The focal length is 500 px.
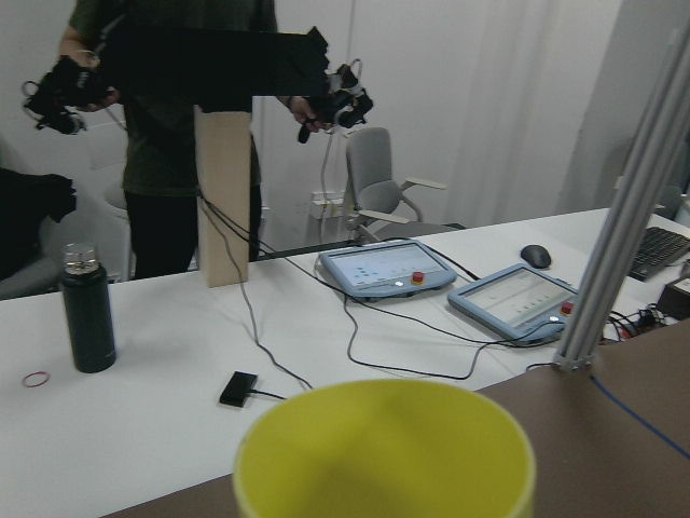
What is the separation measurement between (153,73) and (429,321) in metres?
0.70

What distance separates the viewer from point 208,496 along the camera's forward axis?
558 millimetres

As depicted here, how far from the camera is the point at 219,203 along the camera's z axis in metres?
1.00

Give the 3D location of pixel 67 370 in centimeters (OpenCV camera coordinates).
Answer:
(-44.6, 17.6, 80.2)

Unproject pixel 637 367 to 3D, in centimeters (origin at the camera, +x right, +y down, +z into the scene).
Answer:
(49.5, 18.0, 84.5)

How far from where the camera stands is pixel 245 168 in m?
0.99

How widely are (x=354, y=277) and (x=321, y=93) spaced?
16.09 inches

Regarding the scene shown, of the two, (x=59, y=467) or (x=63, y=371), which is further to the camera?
(x=63, y=371)

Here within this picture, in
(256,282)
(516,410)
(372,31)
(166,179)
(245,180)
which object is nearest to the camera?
(516,410)

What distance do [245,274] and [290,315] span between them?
0.16 meters

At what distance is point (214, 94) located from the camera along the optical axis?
88.7 centimetres

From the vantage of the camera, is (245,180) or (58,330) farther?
(245,180)

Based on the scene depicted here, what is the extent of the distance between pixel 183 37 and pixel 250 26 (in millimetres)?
395

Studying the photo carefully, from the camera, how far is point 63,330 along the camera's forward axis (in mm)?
892

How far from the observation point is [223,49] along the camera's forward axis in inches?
33.65

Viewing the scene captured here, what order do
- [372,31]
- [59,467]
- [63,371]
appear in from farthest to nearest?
[372,31]
[63,371]
[59,467]

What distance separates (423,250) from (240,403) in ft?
2.24

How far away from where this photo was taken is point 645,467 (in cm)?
65.2

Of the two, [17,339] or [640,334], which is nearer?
[17,339]

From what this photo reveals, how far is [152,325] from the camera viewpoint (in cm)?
92.5

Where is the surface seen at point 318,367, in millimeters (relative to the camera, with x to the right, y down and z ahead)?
(-47, 187, 881)

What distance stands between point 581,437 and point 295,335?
1.671 ft

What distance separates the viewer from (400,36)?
2.34 m
